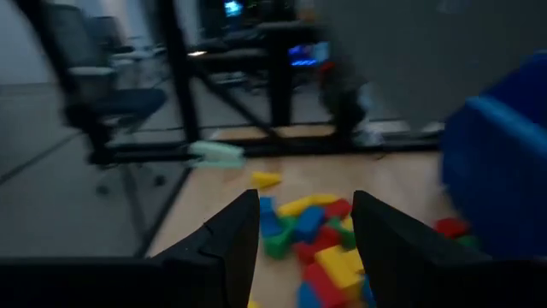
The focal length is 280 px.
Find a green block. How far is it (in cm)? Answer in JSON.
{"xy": [278, 243], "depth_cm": 38.4}
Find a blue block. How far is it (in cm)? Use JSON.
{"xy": [310, 219], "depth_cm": 42.0}
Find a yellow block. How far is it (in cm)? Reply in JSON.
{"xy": [329, 257], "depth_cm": 35.4}
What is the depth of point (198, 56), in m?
0.898
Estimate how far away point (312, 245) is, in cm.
39.2
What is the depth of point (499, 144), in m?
0.297
